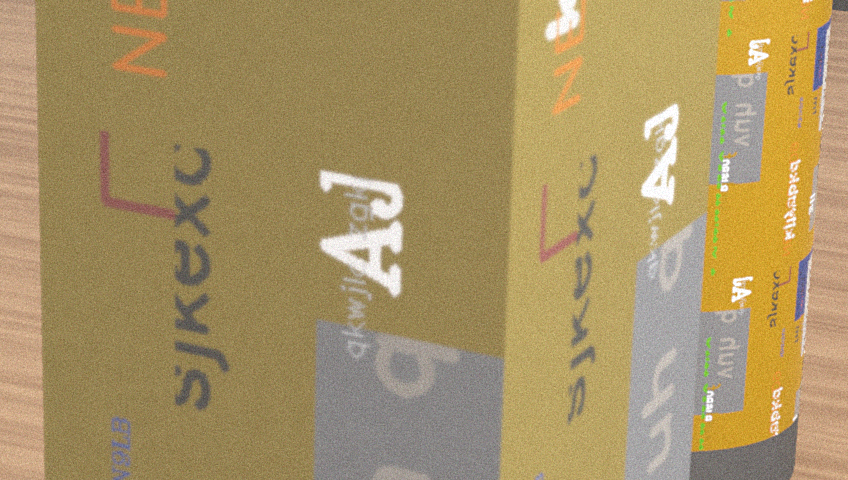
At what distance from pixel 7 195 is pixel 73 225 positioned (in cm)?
44.7

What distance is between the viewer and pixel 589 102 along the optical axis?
0.351m

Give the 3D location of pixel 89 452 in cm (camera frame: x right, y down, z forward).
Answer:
(-4.7, 3.0, 37.6)

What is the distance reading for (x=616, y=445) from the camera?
0.382 m

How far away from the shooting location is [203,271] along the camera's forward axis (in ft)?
1.175

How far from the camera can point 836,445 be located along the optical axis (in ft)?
2.105

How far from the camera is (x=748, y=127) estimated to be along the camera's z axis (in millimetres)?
575

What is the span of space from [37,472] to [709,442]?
0.155 m

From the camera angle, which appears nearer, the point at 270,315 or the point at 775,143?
the point at 270,315

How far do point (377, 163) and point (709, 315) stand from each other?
25.8 centimetres

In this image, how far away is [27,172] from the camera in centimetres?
82.8

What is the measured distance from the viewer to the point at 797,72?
1.898 ft

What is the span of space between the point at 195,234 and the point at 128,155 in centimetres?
1.4

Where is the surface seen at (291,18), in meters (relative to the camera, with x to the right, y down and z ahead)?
(-0.017, -0.028, 0.341)

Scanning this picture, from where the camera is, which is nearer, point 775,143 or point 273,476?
point 273,476

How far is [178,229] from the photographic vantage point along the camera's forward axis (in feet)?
1.175

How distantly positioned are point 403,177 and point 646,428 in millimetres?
73

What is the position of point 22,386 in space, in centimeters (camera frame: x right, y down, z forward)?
(-10.0, 3.7, 66.2)

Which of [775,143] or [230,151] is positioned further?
[775,143]

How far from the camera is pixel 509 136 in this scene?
331 mm

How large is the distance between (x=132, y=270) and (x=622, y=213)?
68 mm
